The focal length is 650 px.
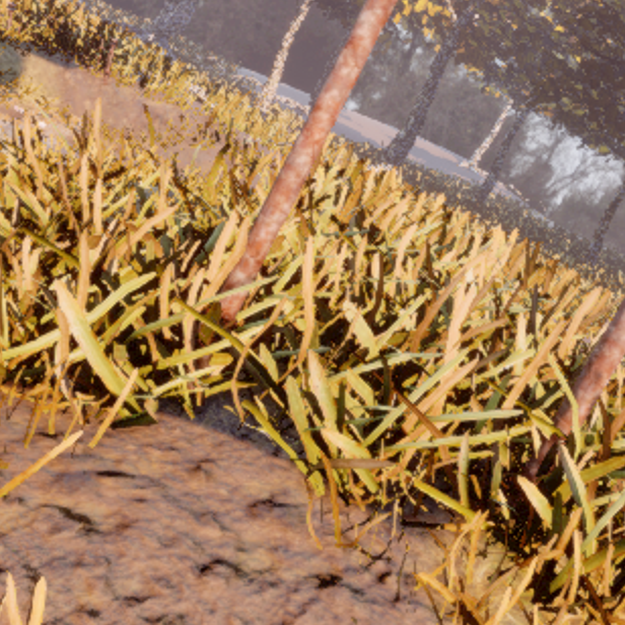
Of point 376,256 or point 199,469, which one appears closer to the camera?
point 199,469

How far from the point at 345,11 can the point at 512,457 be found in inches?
2215

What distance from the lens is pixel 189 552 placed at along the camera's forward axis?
9.11 ft

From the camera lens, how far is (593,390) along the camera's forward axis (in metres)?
3.53

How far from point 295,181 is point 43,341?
1553 millimetres

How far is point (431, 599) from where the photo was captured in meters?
2.73

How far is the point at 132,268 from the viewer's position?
4.38 meters

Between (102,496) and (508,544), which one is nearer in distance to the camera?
(102,496)

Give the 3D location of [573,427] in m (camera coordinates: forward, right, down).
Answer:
(3.45, 1.44, 0.62)

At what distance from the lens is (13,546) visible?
2.57 metres

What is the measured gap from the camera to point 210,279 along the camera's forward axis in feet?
14.1

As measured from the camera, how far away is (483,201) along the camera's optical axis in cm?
4875

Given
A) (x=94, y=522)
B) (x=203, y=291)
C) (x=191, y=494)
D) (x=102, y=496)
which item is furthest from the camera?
(x=203, y=291)

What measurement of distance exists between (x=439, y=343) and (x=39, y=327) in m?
2.51

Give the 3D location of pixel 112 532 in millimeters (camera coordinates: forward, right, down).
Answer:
(2766, -764, 856)

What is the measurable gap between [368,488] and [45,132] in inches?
481

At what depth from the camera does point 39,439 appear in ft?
11.1

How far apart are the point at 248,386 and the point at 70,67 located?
13.0m

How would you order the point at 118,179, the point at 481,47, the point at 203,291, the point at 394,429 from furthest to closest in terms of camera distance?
the point at 481,47
the point at 118,179
the point at 203,291
the point at 394,429

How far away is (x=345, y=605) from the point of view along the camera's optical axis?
2701 mm

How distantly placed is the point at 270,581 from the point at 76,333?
157cm

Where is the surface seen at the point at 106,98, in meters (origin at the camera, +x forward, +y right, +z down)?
(14.83, -4.48, -4.81)

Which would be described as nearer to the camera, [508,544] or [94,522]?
[94,522]
